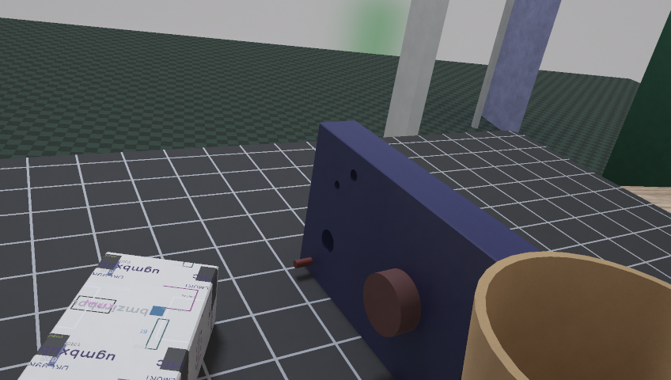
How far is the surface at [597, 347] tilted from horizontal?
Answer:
approximately 82 degrees
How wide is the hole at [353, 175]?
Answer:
approximately 0.2 in
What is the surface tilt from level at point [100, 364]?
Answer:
approximately 0 degrees
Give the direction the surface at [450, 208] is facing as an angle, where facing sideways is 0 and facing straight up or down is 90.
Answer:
approximately 90 degrees
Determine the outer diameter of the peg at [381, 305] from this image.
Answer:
approximately 1.1 in
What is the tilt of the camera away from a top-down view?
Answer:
approximately 63 degrees
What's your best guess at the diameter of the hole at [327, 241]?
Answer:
approximately 0.5 in
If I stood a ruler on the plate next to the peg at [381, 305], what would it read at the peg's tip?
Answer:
approximately 0.4 in
